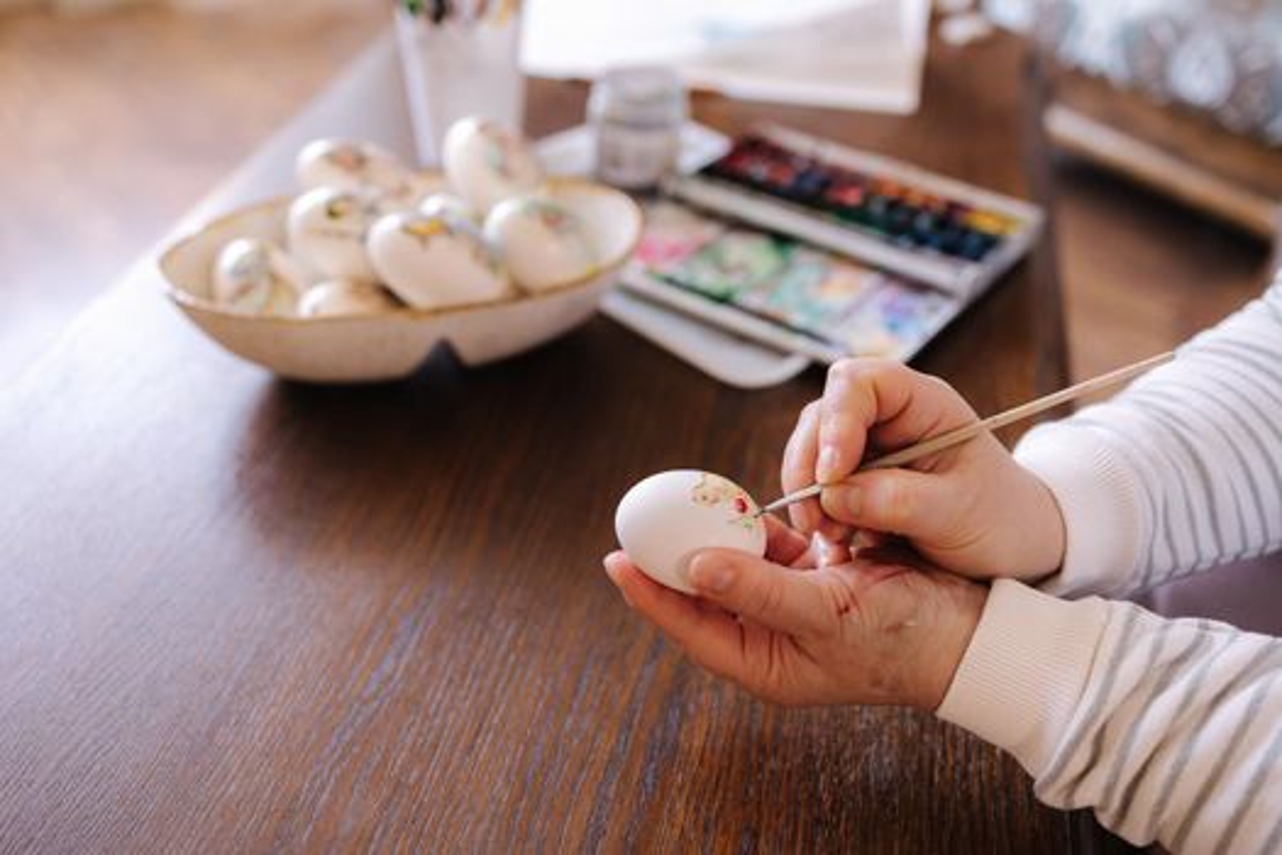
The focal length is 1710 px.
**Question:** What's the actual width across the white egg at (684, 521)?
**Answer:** 0.049 metres

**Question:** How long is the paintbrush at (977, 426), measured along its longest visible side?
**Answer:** 0.177 metres

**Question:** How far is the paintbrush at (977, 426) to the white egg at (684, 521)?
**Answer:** 0.122 metres

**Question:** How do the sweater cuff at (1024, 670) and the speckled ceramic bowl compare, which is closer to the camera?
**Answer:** The sweater cuff

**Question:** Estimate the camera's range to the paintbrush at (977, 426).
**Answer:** 0.678 metres

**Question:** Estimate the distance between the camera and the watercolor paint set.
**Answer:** 0.955 metres

